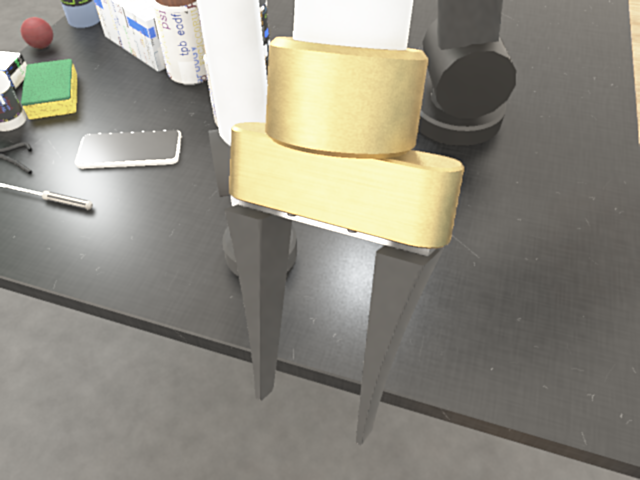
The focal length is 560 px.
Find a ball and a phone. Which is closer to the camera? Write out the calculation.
Ball: pixel (36, 32), depth ≈ 95.6 cm
Phone: pixel (129, 149), depth ≈ 80.4 cm
Comparison: 80.4 < 95.6
Closer to the camera: phone
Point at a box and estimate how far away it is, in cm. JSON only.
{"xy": [133, 29], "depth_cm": 92.4}
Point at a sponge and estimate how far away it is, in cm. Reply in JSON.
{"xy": [49, 89], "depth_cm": 86.1}
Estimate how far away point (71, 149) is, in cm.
81.6
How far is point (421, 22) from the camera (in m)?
1.055
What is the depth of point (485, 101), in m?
0.775
